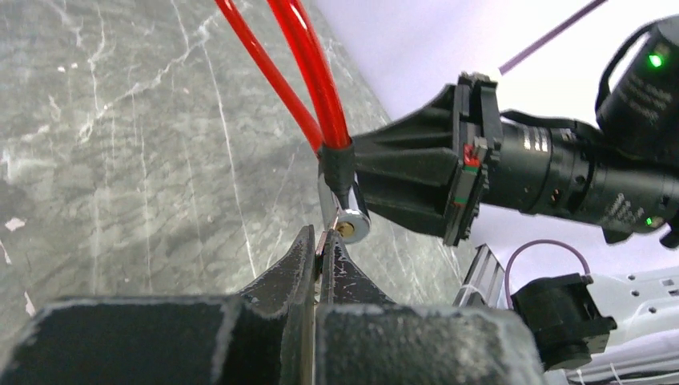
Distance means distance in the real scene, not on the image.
the spot at pixel (81, 244) distance from the spot at pixel (234, 164) ... 13.9 centimeters.
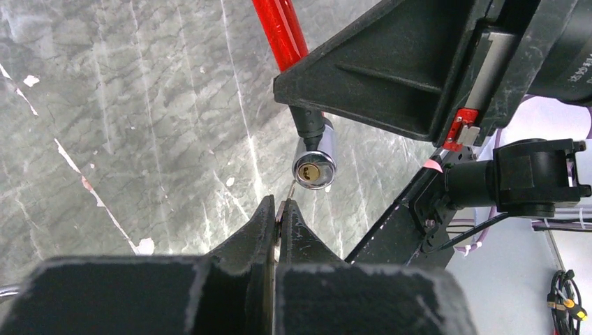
the spot at pixel (320, 75) distance from the spot at pixel (97, 191) ... 16.0 centimeters.
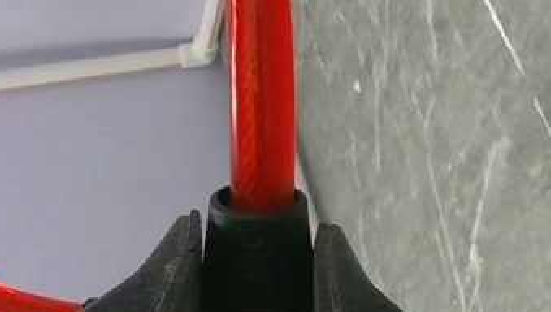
the spot at pixel (231, 220) distance from the spot at pixel (379, 10) ... 42.0 centimeters.
